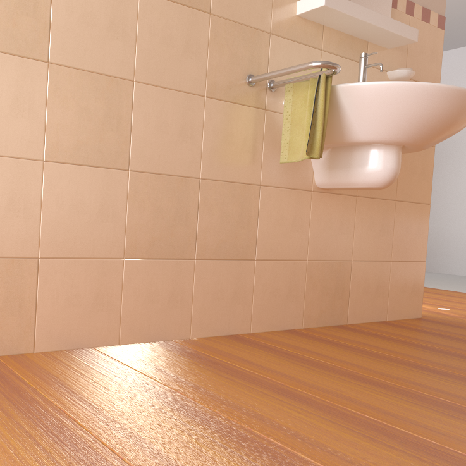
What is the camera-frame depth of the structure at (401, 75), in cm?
235.7
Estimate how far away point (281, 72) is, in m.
1.813
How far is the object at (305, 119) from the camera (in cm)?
186.9
